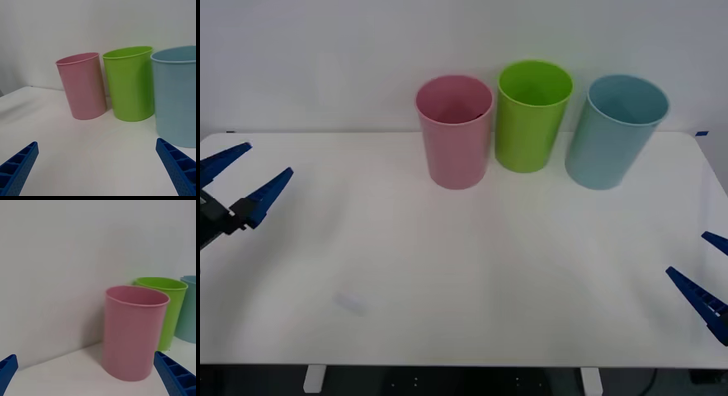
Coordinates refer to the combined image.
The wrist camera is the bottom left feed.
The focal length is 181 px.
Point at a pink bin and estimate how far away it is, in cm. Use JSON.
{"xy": [134, 331], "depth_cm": 42.4}
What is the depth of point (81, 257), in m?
0.50
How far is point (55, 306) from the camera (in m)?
0.51
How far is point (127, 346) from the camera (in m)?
0.44
